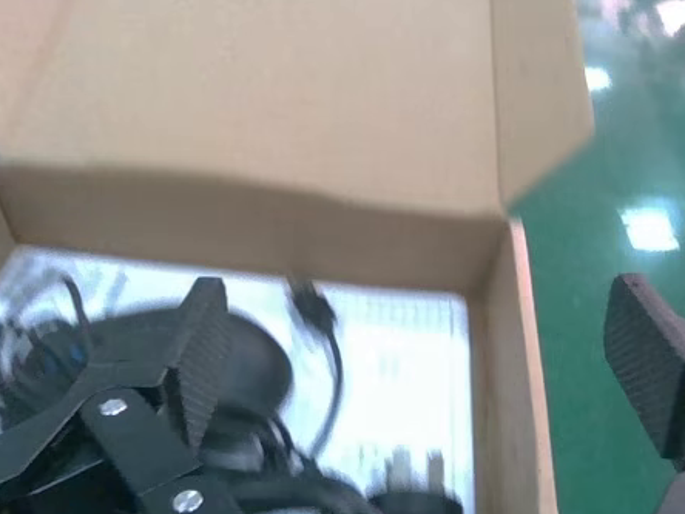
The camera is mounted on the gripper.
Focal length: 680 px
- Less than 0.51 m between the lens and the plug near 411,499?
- Yes.
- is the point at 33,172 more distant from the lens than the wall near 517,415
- Yes.
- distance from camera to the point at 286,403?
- 0.305 m.
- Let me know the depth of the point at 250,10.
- 0.365 m.
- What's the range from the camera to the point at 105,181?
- 0.317 m.
